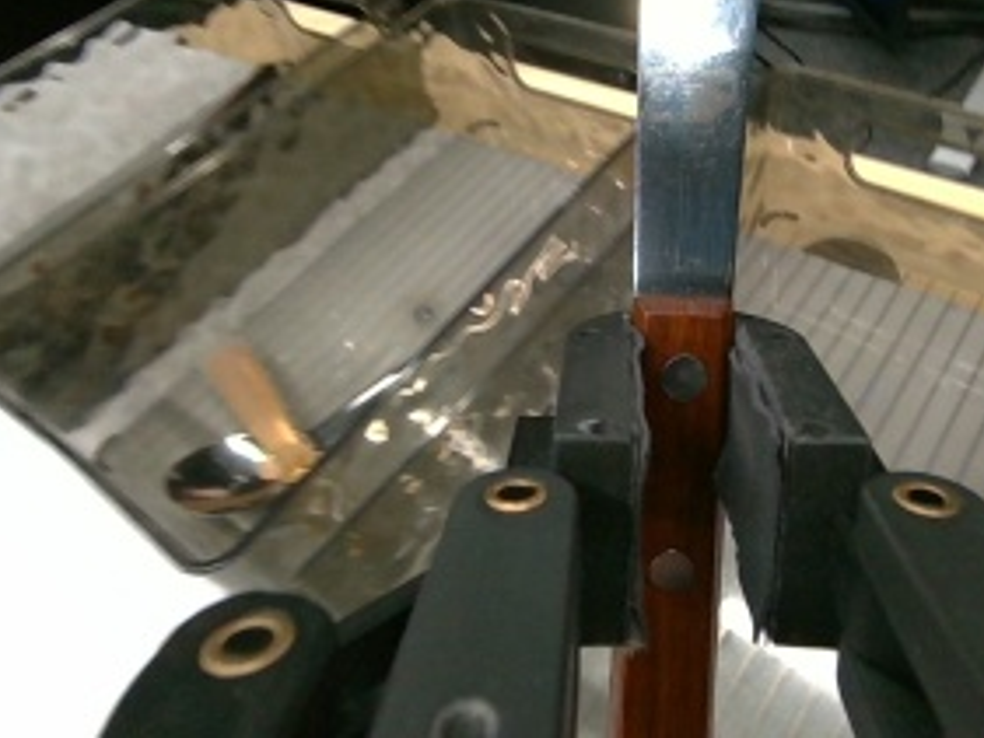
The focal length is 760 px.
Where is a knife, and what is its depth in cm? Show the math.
Pixel: (698, 110)
Endpoints: (631, 316), (732, 319)
Apparent size = sqrt((732 - 631)**2 + (319 - 316)**2) = 101 px
Physical size ~ 1.3 cm
Distance from the camera = focal length * physical size / apparent size = 760 * 1.3 / 101 = 9.8 cm
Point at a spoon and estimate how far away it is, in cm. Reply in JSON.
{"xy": [236, 463], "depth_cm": 28.5}
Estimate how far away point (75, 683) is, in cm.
25.3
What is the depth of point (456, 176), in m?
0.40
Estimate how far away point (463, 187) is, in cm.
39.2
